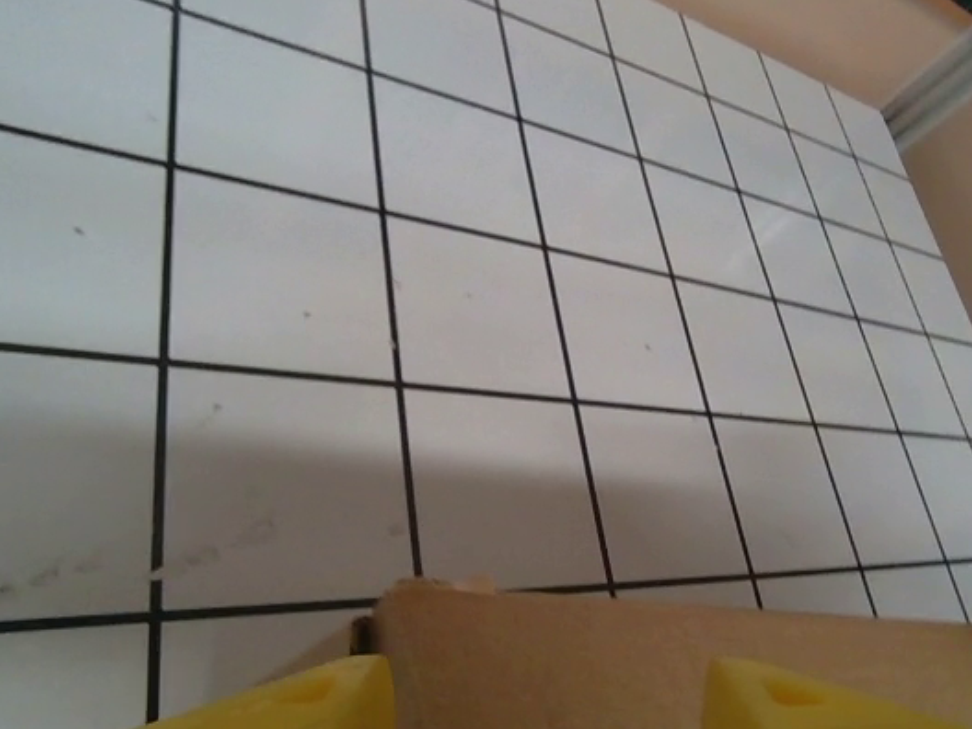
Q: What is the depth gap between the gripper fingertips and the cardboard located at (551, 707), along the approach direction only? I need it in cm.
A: about 2.1 cm
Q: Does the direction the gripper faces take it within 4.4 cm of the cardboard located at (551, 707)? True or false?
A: true
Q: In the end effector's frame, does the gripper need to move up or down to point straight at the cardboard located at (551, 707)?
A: down
